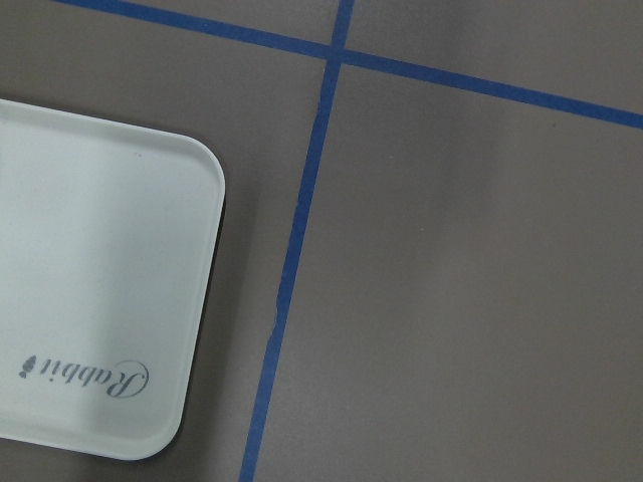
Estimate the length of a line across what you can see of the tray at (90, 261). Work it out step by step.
True span ≈ 22.7 cm
Opposite edges: (56, 447), (117, 123)
Span in the image = √((117 − 56)² + (447 − 123)²) = 330 px
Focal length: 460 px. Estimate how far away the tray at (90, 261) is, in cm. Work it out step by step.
Distance = focal length × true span / span in the image = 460 × 22.7 / 330 = 31.6 cm
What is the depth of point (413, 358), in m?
0.33
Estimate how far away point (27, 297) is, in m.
0.32
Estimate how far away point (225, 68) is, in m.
0.32
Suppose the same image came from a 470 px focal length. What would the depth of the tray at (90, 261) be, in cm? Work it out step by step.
Distance = focal length × true span / span in the image = 470 × 22.7 / 330 = 32.3 cm
